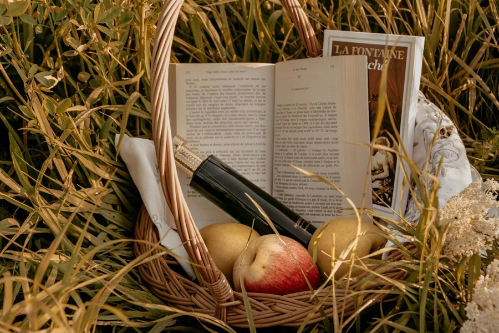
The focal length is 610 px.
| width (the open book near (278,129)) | 216 mm |
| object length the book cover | 187 mm |
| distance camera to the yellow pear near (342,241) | 550 mm |
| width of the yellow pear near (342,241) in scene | 67 mm |
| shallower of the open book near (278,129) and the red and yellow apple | the red and yellow apple |
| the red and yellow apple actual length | 75 mm |
